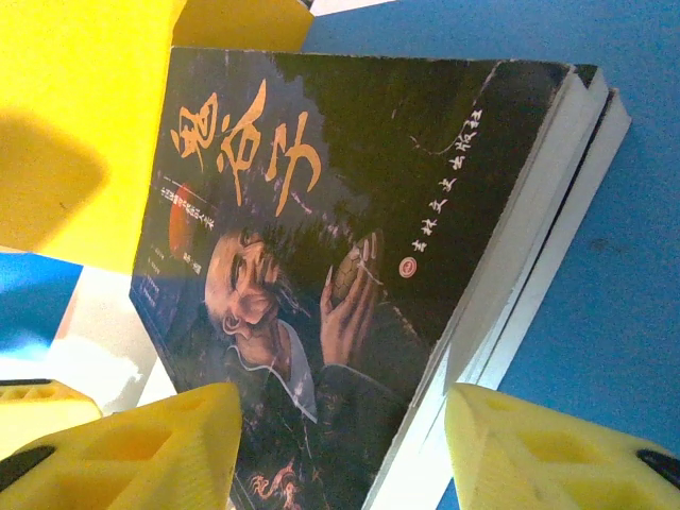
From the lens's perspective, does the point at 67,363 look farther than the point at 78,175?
Yes

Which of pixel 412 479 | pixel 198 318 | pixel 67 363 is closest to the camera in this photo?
pixel 412 479

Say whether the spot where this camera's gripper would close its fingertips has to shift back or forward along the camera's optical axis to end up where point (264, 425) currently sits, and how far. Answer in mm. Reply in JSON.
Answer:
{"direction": "forward", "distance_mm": 28}

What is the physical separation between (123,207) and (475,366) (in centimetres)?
21.3

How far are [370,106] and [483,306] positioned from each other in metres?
0.059

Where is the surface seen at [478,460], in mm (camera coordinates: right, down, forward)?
(25, 37, 74)

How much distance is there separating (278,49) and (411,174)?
203mm

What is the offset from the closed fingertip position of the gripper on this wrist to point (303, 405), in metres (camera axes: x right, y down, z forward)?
(-0.010, 0.006, 0.016)

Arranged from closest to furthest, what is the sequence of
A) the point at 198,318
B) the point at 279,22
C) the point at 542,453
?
the point at 542,453 < the point at 198,318 < the point at 279,22

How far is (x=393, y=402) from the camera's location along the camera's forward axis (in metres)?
0.088

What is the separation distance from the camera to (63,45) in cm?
19.5

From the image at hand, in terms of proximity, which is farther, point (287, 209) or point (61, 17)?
point (61, 17)

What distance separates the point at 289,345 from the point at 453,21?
0.150 m

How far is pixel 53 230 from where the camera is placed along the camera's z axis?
219mm

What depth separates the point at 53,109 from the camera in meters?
0.201

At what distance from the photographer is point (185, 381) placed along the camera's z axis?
0.169m

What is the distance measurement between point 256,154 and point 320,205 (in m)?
0.046

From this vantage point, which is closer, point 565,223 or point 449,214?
point 449,214

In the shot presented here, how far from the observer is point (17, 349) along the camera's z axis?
1.861 feet

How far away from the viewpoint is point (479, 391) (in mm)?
84

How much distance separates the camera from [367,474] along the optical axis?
0.090 metres

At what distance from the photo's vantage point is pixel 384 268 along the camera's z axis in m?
0.097

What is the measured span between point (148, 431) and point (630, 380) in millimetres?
105

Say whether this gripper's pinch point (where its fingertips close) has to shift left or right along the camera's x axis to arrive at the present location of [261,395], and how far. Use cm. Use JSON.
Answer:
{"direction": "left", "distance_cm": 2.4}

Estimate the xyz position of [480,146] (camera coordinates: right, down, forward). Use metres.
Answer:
(0.028, -0.022, 0.083)

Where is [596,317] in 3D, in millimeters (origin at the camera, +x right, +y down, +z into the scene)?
(66, 16, 106)

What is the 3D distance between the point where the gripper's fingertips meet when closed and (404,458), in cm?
1.7
